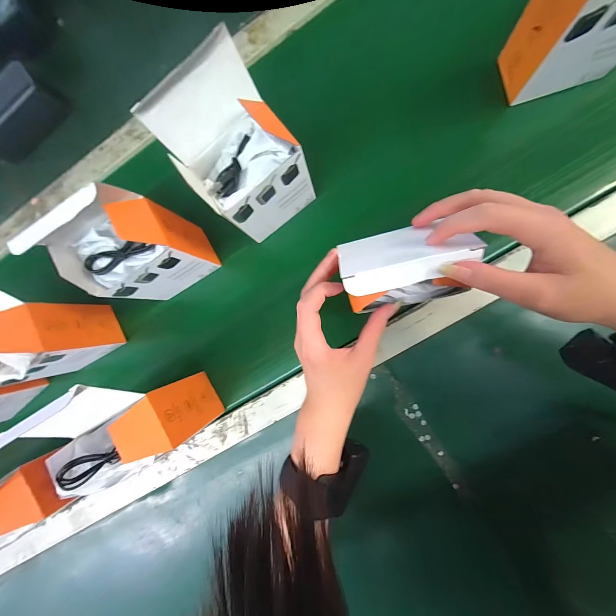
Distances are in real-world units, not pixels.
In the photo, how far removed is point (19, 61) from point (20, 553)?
0.721 m

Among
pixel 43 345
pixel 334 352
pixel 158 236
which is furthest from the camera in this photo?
pixel 43 345

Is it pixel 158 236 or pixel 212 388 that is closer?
pixel 158 236

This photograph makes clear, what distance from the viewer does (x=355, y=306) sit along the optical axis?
0.237 meters

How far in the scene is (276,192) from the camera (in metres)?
0.284

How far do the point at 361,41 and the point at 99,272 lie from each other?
42.9 centimetres

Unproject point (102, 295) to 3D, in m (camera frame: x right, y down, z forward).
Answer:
(-0.219, -0.014, 0.288)

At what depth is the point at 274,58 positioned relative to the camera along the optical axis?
368mm

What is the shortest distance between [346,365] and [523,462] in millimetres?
320

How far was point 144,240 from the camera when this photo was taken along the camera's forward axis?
0.854ft

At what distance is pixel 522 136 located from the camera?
0.324m

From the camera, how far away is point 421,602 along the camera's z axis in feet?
1.158

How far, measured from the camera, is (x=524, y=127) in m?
0.322

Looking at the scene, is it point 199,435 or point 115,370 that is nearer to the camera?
point 199,435

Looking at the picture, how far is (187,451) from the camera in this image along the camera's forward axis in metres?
0.369

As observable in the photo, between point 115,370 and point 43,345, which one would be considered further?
point 115,370

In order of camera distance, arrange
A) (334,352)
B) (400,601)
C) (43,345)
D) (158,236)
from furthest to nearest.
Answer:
(400,601)
(43,345)
(158,236)
(334,352)

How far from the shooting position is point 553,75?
0.280 m

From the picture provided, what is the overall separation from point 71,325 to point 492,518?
59.9cm

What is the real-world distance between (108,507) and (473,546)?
0.518m

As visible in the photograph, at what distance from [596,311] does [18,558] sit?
2.504 feet

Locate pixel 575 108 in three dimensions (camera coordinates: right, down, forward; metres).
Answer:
(0.311, -0.231, 0.313)

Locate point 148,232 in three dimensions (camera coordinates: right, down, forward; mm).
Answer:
(-154, -73, 261)
